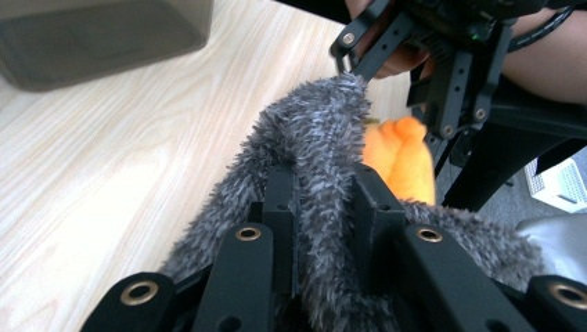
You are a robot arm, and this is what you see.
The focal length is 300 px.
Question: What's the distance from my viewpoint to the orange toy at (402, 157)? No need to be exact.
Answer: around 15 cm

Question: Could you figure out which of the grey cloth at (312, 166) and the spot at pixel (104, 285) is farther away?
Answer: the spot at pixel (104, 285)

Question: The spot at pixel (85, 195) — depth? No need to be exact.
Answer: around 22 cm

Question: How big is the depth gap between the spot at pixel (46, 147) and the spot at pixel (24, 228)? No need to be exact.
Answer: around 4 cm

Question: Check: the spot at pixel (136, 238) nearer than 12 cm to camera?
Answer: nope

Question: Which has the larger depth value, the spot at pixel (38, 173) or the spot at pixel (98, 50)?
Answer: the spot at pixel (98, 50)

